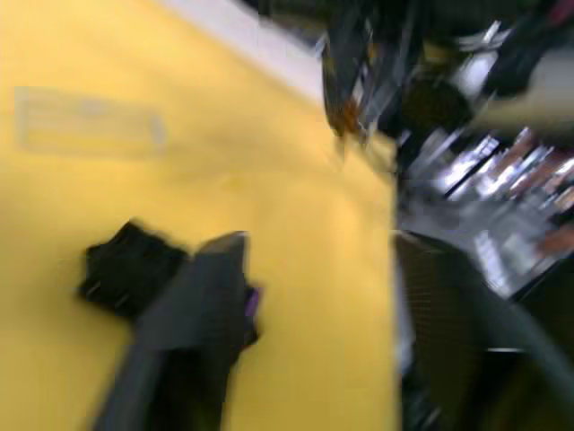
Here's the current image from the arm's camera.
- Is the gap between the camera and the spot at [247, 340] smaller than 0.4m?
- Yes
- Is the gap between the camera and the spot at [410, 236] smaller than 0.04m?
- No
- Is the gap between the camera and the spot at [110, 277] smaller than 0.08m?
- No
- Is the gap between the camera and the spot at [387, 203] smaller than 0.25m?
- No
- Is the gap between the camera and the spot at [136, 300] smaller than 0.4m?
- Yes
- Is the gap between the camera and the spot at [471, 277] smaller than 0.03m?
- No
